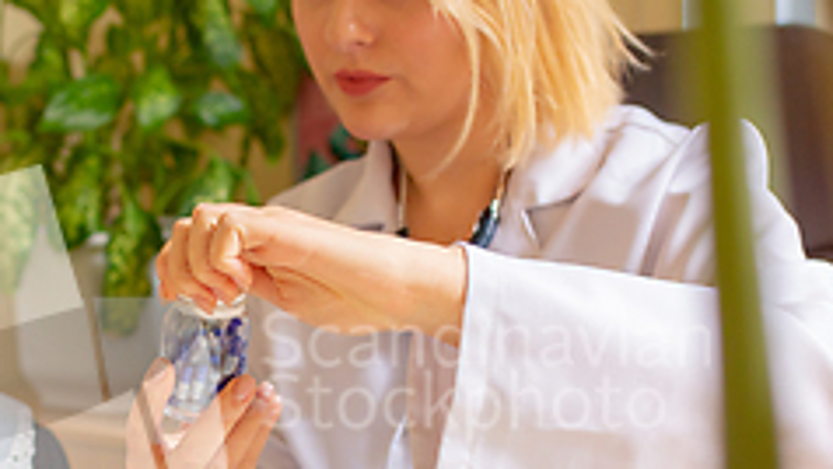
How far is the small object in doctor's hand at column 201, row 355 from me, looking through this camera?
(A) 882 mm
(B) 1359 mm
B
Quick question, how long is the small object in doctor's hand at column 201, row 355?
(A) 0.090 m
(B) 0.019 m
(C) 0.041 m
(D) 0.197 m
A
